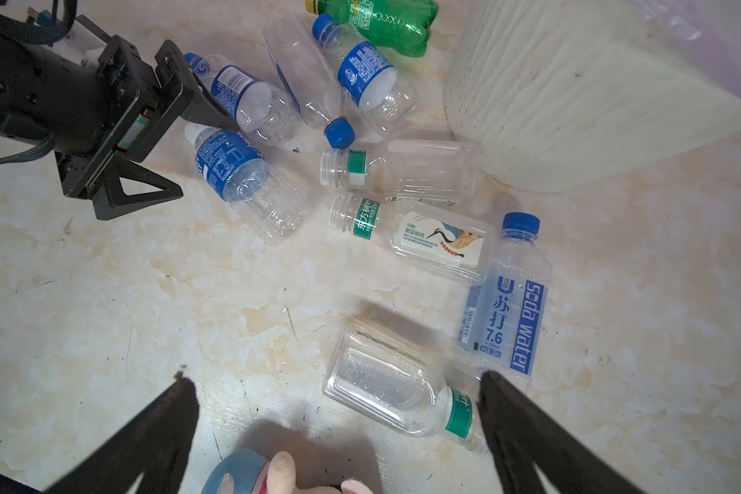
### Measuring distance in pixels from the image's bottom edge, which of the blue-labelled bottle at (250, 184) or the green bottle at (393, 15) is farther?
The green bottle.

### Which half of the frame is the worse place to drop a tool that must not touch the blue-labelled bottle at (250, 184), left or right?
Left.

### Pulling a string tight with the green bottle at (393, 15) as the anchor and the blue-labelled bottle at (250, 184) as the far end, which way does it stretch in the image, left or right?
Left.

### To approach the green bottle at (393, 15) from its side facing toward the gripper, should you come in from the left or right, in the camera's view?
Left.

